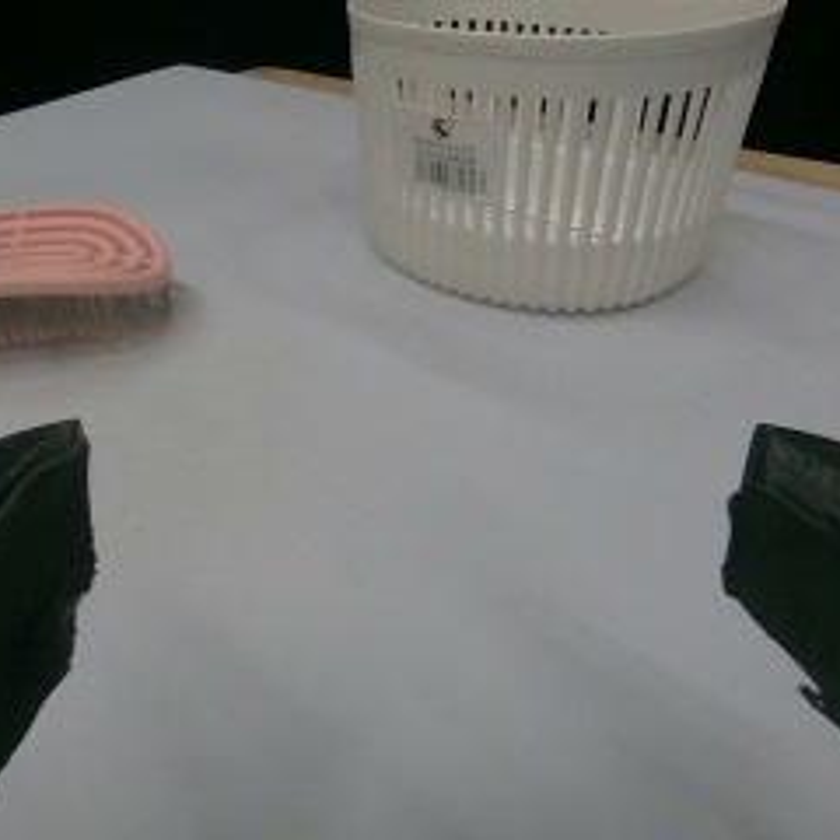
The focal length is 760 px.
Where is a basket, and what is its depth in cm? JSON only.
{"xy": [558, 110], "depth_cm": 24.5}
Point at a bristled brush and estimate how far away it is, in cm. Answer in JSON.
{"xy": [29, 274], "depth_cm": 27.4}
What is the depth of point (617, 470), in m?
0.224
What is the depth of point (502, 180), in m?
0.266
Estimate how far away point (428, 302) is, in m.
0.311
